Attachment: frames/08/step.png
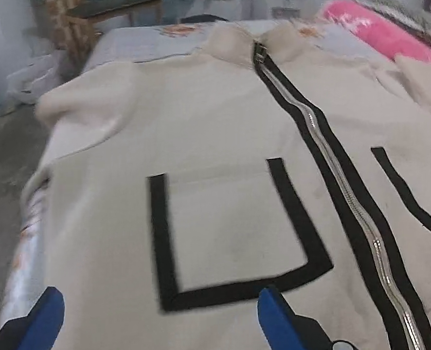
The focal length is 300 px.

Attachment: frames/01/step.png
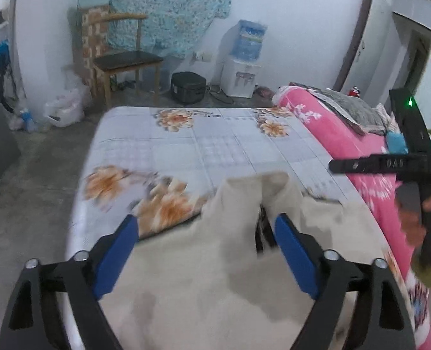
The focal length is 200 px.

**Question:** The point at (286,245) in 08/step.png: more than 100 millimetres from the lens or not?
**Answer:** Yes

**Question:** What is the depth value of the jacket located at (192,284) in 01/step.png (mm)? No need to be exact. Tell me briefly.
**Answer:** Depth: 194 millimetres.

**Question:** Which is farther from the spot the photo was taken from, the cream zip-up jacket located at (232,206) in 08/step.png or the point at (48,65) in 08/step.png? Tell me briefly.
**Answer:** The point at (48,65) in 08/step.png, I'd say.

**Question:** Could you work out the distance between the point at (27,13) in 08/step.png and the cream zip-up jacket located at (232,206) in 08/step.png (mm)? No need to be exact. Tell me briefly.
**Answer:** Roughly 1918 millimetres.

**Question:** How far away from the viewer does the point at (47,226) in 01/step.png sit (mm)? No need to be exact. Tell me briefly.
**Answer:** 598 millimetres from the camera.

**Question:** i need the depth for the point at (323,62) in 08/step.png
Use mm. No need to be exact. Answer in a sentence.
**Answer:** It's 436 millimetres away.

